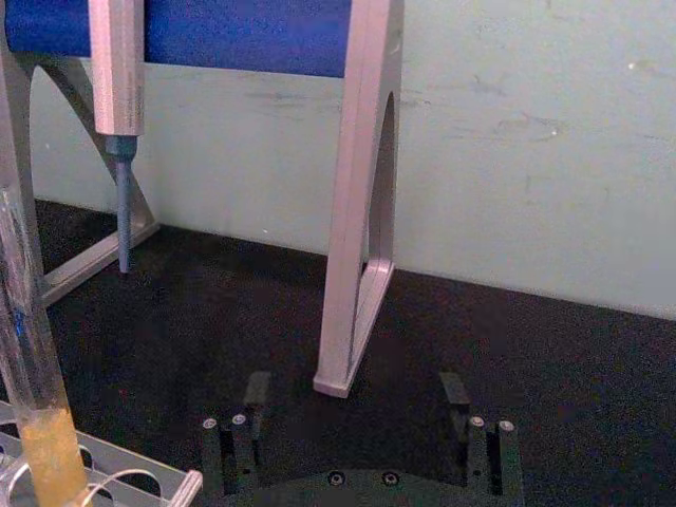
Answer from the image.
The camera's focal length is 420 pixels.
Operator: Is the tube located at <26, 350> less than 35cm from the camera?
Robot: Yes.
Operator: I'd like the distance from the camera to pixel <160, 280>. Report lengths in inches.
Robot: Estimated at 16.0in.
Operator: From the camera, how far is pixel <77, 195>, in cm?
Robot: 53.1cm.
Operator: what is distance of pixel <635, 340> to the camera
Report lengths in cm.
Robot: 34.3cm.
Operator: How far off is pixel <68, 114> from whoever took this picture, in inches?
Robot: Roughly 18.5in.
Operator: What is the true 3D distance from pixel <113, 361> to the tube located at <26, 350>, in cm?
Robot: Best guess: 18.8cm.
